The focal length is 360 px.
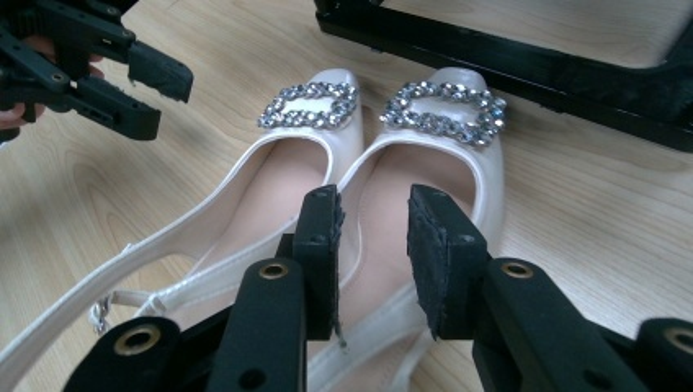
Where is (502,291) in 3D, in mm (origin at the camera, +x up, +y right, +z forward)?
(-18, 29, 65)

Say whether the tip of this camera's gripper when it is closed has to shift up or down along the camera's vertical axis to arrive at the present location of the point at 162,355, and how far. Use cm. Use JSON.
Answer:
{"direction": "down", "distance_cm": 1.8}

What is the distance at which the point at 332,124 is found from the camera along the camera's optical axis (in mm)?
185

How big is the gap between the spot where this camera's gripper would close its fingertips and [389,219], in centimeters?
9.0

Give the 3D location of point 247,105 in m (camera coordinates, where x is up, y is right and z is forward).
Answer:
(0.073, -0.079, 0.286)

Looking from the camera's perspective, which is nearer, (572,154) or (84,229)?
(572,154)

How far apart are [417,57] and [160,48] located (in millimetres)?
285

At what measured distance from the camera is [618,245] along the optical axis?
0.159 meters

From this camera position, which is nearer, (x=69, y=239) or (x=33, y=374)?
(x=33, y=374)

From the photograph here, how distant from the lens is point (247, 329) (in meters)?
0.056

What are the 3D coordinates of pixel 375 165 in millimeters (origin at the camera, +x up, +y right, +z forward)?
(18, 18, 217)

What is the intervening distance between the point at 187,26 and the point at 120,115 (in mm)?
236

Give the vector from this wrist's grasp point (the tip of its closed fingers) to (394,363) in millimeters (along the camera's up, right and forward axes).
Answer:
(-69, 13, 48)

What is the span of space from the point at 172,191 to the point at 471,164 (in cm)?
21.9

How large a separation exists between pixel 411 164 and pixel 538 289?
153mm

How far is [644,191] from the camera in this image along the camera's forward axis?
0.165 meters

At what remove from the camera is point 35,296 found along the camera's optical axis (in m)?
0.268

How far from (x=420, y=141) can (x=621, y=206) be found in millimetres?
99

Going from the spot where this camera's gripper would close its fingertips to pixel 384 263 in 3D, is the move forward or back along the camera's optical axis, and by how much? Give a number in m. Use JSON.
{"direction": "forward", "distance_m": 0.078}

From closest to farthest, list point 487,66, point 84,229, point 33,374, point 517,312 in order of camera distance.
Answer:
point 517,312, point 487,66, point 33,374, point 84,229

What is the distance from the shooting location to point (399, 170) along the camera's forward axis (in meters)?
0.214

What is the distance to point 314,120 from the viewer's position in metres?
0.190

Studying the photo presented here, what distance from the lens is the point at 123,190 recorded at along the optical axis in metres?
0.290

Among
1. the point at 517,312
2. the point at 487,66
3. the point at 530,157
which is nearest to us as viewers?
the point at 517,312

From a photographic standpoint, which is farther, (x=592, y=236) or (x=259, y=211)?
(x=259, y=211)

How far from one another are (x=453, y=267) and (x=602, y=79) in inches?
6.84

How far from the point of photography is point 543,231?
172 millimetres
